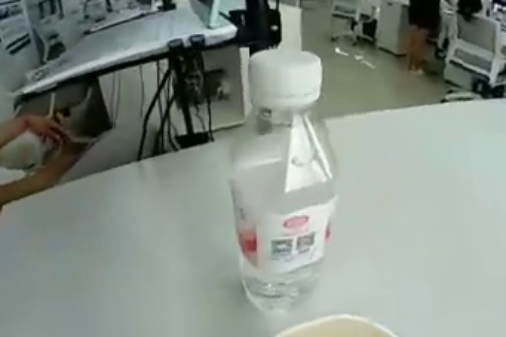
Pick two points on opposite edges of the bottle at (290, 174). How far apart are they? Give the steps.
True size ≈ 5.4 cm
Endpoints: (228, 183), (335, 169)
Apparent size = sqrt((335 - 228)^2 + (183 - 169)^2) = 108 px
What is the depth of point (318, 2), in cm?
382.7
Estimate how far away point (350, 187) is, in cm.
32.3
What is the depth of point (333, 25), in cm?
369.2
